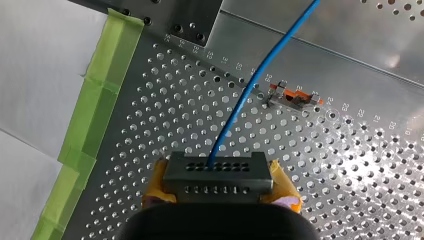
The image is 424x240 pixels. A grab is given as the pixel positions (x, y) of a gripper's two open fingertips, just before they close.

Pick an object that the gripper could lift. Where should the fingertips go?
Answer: [[268, 35], [291, 53]]

